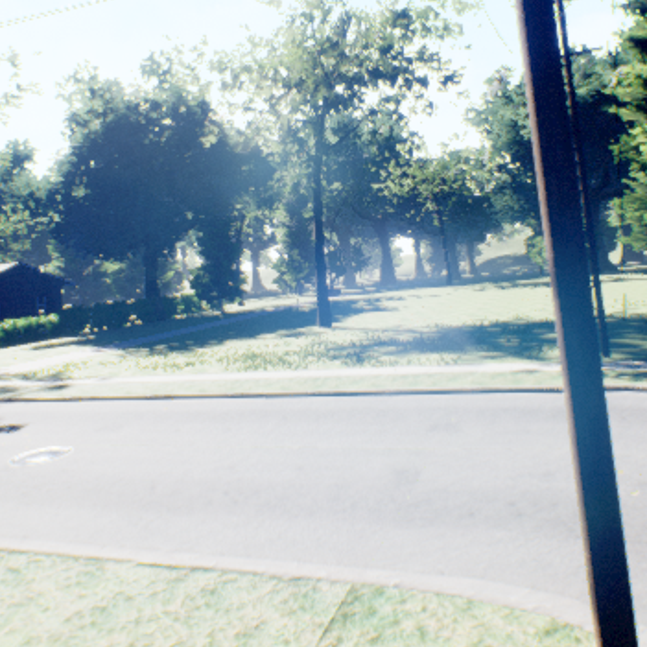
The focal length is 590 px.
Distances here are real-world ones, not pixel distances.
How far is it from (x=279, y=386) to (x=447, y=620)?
39.6 feet

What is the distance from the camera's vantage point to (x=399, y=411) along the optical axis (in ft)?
44.3

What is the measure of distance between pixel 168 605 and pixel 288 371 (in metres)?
13.7

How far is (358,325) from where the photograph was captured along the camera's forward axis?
3465 centimetres

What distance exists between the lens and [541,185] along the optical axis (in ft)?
11.0

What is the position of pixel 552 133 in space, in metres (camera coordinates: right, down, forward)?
(1.33, -1.11, 3.27)

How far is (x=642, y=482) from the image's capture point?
831cm

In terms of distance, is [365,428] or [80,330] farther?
[80,330]

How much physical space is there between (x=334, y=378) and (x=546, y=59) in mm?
14847

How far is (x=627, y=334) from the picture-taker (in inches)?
835

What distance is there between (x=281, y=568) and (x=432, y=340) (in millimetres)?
18559

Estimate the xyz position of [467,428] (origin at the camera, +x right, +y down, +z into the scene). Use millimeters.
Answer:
(2740, 1895, 11690)

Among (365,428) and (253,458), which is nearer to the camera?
(253,458)

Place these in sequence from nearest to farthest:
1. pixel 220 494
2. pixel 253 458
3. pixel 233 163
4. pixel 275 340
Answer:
1. pixel 220 494
2. pixel 253 458
3. pixel 275 340
4. pixel 233 163

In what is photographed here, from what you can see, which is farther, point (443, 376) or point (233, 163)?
point (233, 163)

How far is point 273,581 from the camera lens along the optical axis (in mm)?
6605

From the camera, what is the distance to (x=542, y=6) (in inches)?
126

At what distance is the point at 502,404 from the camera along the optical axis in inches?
521

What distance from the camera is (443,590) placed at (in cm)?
609

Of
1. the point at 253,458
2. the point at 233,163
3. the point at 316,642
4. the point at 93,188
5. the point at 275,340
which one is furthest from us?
the point at 233,163

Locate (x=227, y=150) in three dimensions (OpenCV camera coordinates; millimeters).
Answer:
(-9880, -18019, 58749)

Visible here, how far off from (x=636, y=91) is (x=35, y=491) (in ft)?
161

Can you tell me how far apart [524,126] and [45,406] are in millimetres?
66125
